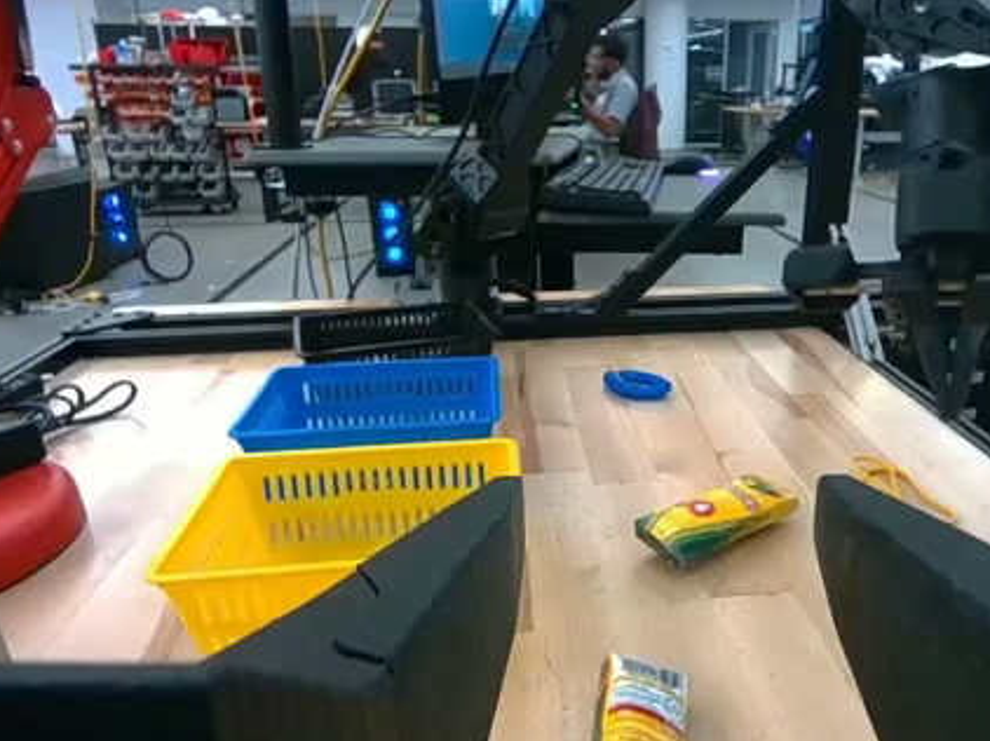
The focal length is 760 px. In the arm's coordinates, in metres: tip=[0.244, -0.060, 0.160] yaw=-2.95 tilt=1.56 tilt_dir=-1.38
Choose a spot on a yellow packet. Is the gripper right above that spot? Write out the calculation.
Yellow packet: pixel (643, 690)
Going straight down, the gripper lands: below the picture
Gap right in the picture ≈ 0.003 m
Gap up in the picture ≈ 0.131 m
Picture right, in the arm's axes = (cos(yaw), sin(yaw)) = (cos(-2.95), sin(-2.95)) = (-0.982, -0.190)
Picture up, in the arm's axes = (-sin(yaw), cos(yaw)) = (0.190, -0.982)
Move = gap right × picture right + gap up × picture up = 0.003 × (-0.982, -0.190) + 0.131 × (0.190, -0.982) = (0.022, -0.129) m
Goal = tip + move = (0.244, -0.060) + (0.022, -0.129) = (0.266, -0.189) m
Distance to move = √(0.022² + (-0.129)²) = 0.131 m
Lined up (within 0.02 m)? 0.131 ≥ 0.02, so no
